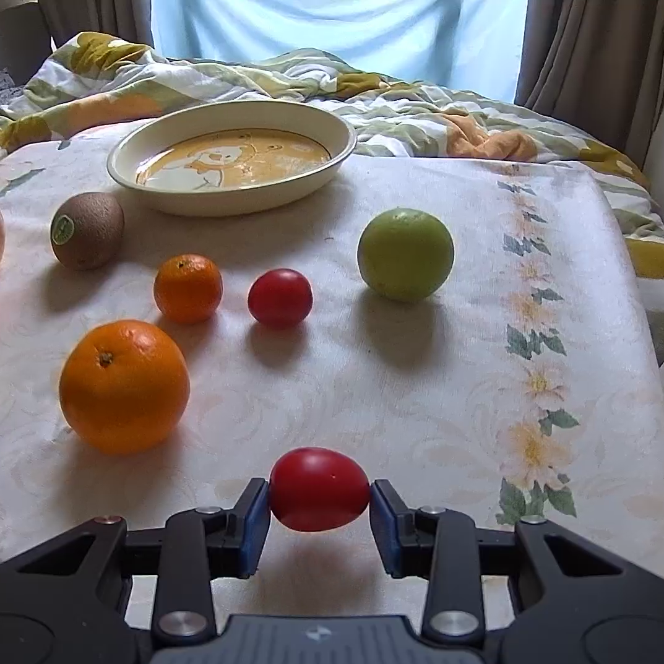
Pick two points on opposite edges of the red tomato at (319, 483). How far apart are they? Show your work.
Real span ~ 2.5 cm
Edge pixels: (319, 448), (319, 530)
Span in pixels = 530 - 448 = 82 px
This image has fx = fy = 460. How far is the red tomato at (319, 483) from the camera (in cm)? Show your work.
Distance from the camera = focal length * real span / span in pixels = 460 * 2.5 / 82 = 14.0 cm
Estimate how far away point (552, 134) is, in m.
0.848
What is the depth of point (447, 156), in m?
0.758
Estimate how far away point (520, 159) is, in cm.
78.2
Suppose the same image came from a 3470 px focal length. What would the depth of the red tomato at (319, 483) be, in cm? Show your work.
Distance from the camera = focal length * real span / span in pixels = 3470 * 2.5 / 82 = 105.8 cm
